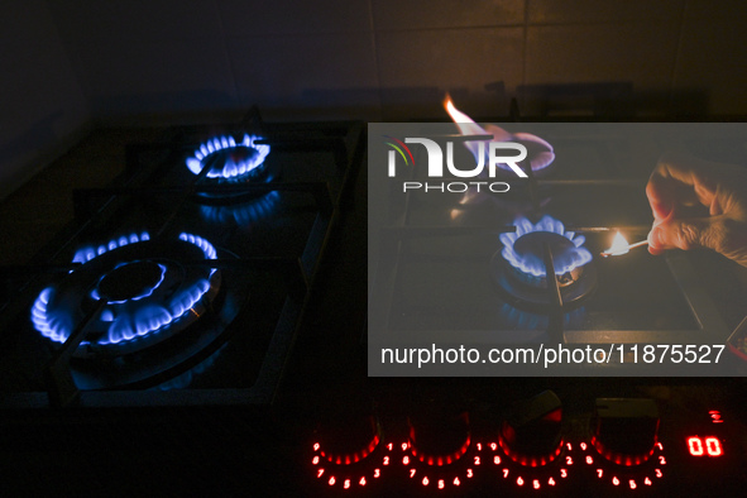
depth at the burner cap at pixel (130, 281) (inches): 21
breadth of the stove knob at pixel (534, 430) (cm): 4
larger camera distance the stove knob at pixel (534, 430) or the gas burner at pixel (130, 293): gas burner
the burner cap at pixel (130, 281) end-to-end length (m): 0.05
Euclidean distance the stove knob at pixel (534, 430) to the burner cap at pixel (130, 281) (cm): 28
